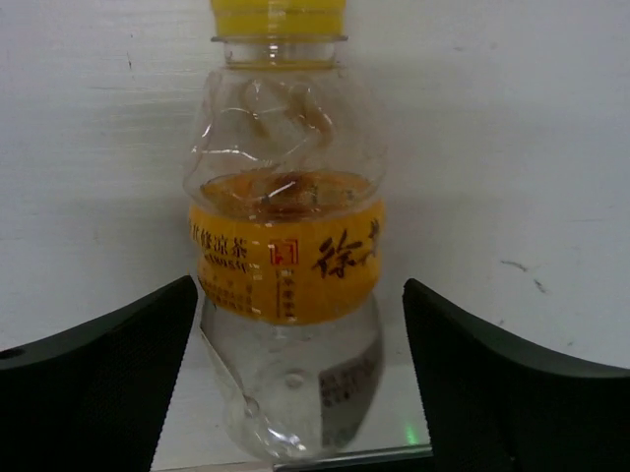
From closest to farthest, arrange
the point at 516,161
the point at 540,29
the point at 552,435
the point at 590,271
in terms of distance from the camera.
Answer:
1. the point at 552,435
2. the point at 540,29
3. the point at 516,161
4. the point at 590,271

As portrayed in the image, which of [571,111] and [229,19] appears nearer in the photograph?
[229,19]

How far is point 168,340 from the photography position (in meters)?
0.12

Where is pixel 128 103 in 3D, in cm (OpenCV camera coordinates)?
(-5.6, -4.2, 11.5)

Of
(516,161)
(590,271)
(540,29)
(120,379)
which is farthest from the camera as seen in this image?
(590,271)

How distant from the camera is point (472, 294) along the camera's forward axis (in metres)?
0.18

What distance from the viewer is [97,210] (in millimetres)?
133

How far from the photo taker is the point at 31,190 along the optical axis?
0.13 meters

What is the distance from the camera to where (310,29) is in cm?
10.5

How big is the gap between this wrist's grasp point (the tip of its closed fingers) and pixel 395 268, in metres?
0.04

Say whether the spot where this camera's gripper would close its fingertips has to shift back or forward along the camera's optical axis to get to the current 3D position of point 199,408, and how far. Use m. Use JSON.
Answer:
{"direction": "forward", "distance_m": 0.051}

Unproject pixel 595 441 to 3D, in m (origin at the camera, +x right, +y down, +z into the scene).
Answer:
(0.038, 0.027, 0.052)

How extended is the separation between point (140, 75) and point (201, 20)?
0.02 meters

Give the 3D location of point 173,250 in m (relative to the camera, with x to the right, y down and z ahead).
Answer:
(-0.054, 0.003, 0.146)

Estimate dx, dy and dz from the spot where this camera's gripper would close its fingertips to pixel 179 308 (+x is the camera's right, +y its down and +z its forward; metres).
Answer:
(-0.040, 0.006, -0.018)

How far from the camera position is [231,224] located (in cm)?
9.4

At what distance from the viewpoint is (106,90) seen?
11.3 centimetres

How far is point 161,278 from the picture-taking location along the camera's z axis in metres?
0.15

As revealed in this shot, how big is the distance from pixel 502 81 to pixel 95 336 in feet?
0.46

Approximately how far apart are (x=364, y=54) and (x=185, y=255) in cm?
9.5

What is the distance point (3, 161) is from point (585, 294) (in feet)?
0.81

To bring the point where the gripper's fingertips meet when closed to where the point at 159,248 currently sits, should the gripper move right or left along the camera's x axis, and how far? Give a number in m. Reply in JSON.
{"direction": "left", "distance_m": 0.052}

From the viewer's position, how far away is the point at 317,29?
0.10m

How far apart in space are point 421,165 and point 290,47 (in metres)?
0.06

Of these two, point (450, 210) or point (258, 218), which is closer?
point (258, 218)

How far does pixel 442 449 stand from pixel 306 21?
0.12m

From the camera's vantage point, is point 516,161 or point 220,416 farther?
point 220,416
